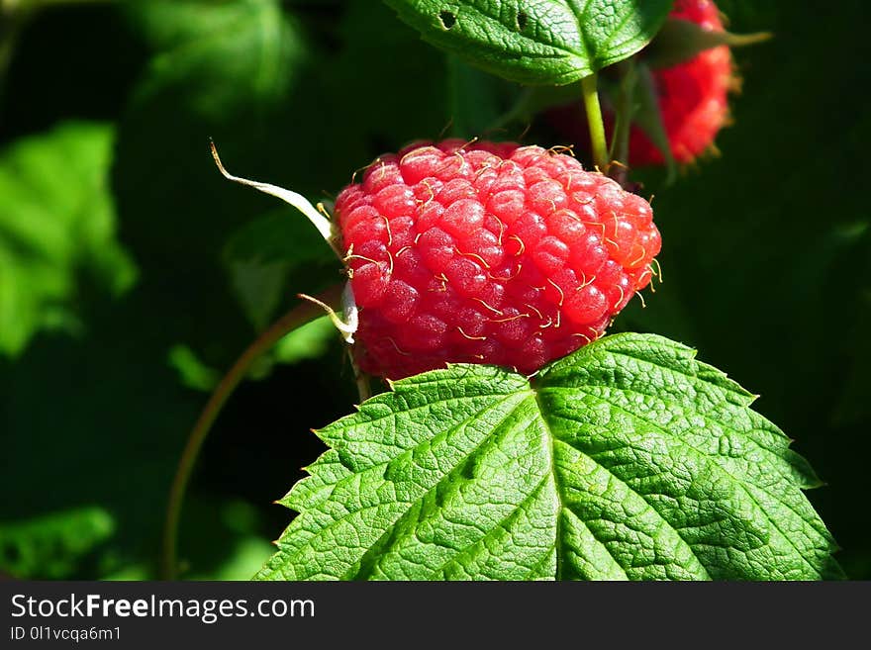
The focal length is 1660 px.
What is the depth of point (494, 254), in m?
0.116
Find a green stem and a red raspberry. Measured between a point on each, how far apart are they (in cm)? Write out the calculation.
Green stem: at (214, 411), depth ≈ 12.5 cm
Red raspberry: at (487, 256), depth ≈ 11.6 cm
Offset across the image ≈ 2.3 cm
Depth offset = 12.5 − 11.6 = 0.9 cm
Total distance = √(offset across the image² + depth offset²) = √(2.3² + 0.9²) = 2.5 cm
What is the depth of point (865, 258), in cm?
15.6
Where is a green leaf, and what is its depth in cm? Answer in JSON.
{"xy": [558, 477], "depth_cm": 11.4}
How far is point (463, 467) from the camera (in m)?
0.114
